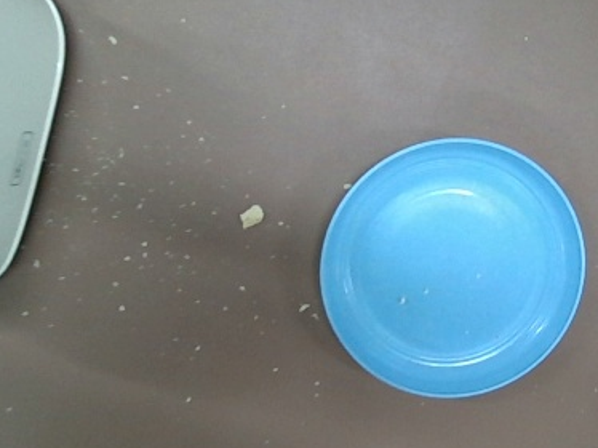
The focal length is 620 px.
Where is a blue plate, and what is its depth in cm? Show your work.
Location: (454, 248)
Edge pixels: (322, 268), (584, 268)
Size in pixels = 584 - 322 = 262 px
True size ≈ 19.8 cm
Distance from the camera = focal length * true size / size in pixels = 620 * 19.8 / 262 = 46.9 cm
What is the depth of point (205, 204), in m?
0.464
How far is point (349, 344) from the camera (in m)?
0.471
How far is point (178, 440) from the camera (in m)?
0.500
